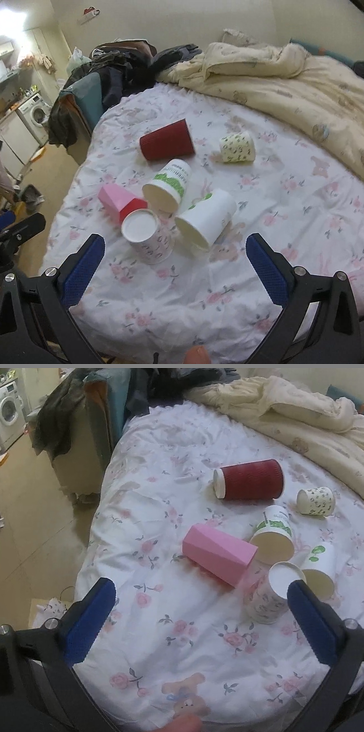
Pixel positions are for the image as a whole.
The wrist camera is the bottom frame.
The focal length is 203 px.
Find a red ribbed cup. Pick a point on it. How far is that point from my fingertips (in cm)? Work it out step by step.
Where the fingertips would meet: pixel (200, 575), depth ≈ 13.1 cm
Red ribbed cup: pixel (248, 484), depth ≈ 36.7 cm
Ahead = object depth - fingertip depth = 36.7 - 13.1 = 23.6 cm
Right of the fingertips ≈ 8.9 cm
Down from the fingertips ≈ -10.7 cm
Straight-line distance = √(ahead² + right² + down²) = √(23.6² + 8.9² + (-10.7)²) = 27.4 cm
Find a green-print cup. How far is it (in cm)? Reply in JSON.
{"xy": [275, 531], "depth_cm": 27.4}
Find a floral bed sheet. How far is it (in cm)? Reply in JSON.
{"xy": [167, 627], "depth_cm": 21.8}
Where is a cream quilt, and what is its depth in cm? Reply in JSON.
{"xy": [347, 426], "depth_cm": 59.1}
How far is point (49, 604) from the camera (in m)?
0.48
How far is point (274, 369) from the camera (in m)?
1.19
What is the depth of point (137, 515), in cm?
31.6
